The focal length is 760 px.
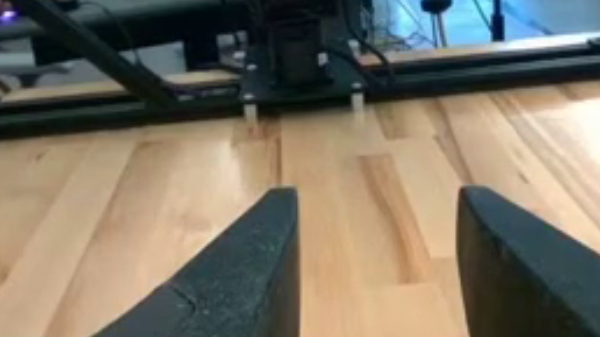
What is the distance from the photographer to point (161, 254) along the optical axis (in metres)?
0.527

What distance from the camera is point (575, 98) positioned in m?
0.721

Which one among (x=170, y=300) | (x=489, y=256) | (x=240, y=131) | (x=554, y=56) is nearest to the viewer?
(x=170, y=300)

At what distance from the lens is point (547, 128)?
0.660m

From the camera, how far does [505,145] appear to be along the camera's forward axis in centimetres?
63.7

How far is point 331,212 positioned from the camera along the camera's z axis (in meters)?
0.556

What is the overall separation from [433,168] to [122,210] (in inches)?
9.76

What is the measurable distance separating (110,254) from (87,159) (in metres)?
0.192

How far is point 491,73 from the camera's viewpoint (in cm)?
77.6

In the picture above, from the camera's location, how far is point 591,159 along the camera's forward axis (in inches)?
23.44

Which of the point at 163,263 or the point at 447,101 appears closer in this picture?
the point at 163,263

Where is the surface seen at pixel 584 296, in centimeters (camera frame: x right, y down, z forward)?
(2.7, 1.2, 7.4)

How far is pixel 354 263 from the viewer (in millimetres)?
489

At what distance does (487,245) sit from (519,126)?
0.607 meters

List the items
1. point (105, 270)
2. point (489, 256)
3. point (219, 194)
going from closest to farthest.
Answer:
point (489, 256) → point (105, 270) → point (219, 194)

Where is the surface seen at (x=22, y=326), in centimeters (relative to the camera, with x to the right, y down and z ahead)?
(-16.4, 9.2, 46.1)

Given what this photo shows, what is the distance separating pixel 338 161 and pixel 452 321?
24.1cm

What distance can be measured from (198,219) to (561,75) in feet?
1.387

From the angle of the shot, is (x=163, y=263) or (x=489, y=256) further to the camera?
(x=163, y=263)

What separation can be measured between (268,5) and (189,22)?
0.343 meters

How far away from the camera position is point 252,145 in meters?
0.694

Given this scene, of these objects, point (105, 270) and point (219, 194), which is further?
point (219, 194)

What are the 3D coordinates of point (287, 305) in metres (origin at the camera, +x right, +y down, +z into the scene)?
(-0.001, 0.015, 0.089)
